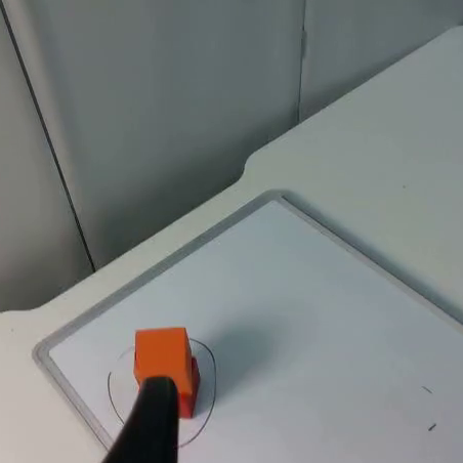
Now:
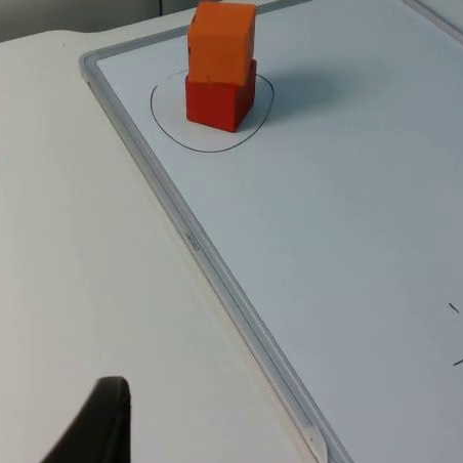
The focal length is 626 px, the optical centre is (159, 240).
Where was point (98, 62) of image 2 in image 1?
[51, 353]
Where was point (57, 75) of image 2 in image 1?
[16, 373]
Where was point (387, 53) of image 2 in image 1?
[304, 289]
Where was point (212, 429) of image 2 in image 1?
out of view
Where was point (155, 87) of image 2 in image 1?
[109, 374]
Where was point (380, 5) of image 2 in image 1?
[286, 227]
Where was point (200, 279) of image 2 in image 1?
out of view
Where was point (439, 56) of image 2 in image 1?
[349, 284]
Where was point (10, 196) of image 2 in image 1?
out of view
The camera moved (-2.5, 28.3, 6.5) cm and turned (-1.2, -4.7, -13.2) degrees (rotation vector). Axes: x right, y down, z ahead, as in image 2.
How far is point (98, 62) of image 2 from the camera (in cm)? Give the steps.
In image 1: (51, 353)
Lens distortion: small
With the camera's turn undone = (51, 353) rotated by (1.2, 4.7, 13.2) degrees = (82, 317)
Disparity in y = 317 − 62 = 255 px
Pixels from centre = 317 − 240 = 77 px
Depth = (focal length × move down − pixels from centre × move ahead) ÷ disparity = (626 × 28.3 − 77 × 6.5) ÷ 255 = (17715.8 − 500.5) ÷ 255 = 17215.3 ÷ 255 = 67.5 cm
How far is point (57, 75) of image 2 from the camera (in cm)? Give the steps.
In image 1: (16, 373)
Lens distortion: small
With the camera's turn undone = (16, 373) rotated by (1.2, 4.7, 13.2) degrees = (45, 328)
Disparity in y = 328 − 75 = 253 px
Pixels from centre = 328 − 240 = 88 px
Depth = (focal length × move down − pixels from centre × move ahead) ÷ disparity = (626 × 28.3 − 88 × 6.5) ÷ 253 = (17715.8 − 572) ÷ 253 = 17143.8 ÷ 253 = 67.8 cm
